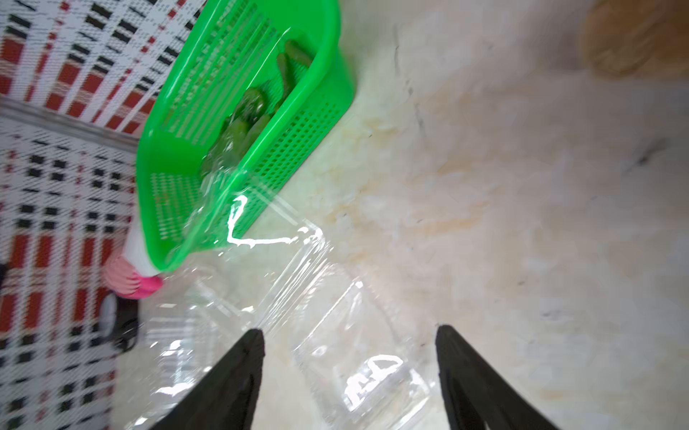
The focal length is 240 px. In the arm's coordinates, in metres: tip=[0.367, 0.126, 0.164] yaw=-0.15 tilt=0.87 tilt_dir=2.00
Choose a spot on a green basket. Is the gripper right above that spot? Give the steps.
Green basket: at (240, 34)
Spot straight below the gripper: (438, 307)
Error right in the image ≈ -0.245 m
Error up in the image ≈ 0.357 m
Image right, in the arm's axes = (cos(yaw), sin(yaw)) = (cos(-0.15), sin(-0.15)) = (0.989, -0.149)
Image up, in the arm's axes = (-sin(yaw), cos(yaw)) = (0.149, 0.989)
Move = error right × image right + error up × image up = -0.245 × (0.989, -0.149) + 0.357 × (0.149, 0.989) = (-0.189, 0.390) m
Target = tip + move = (0.367, 0.126) + (-0.189, 0.390) = (0.178, 0.516) m
Length of the move = √((-0.189)² + 0.390²) = 0.433 m
Lined up (within 0.02 m)? 0.433 ≥ 0.02, so no
